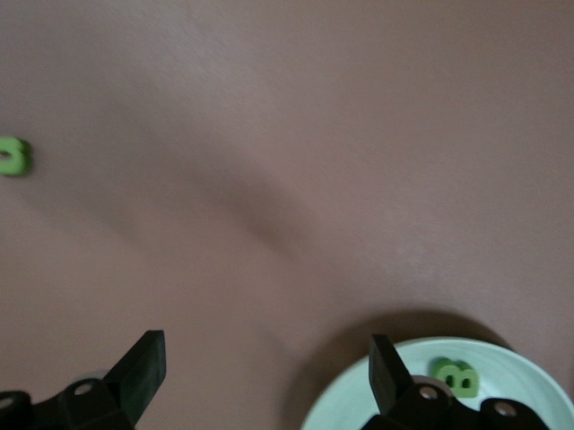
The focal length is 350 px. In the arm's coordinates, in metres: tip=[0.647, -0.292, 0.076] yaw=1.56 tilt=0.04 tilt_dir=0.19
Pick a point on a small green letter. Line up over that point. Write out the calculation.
Small green letter: pixel (13, 158)
Spot straight below the gripper: (274, 292)
Offset right in the image ≈ -0.168 m
Offset up in the image ≈ 0.097 m
Image right, in the arm's axes = (cos(yaw), sin(yaw)) = (cos(1.56), sin(1.56)) = (0.011, 1.000)
Image up, in the arm's axes = (-sin(yaw), cos(yaw)) = (-1.000, 0.011)
Move = offset right × image right + offset up × image up = -0.168 × (0.011, 1.000) + 0.097 × (-1.000, 0.011) = (-0.099, -0.167) m
New position = tip + move = (0.647, -0.292) + (-0.099, -0.167) = (0.548, -0.459) m
Length of the move = √((-0.099)² + (-0.167)²) = 0.194 m
Lined up already (within 0.02 m)? 0.194 ≥ 0.02, so no
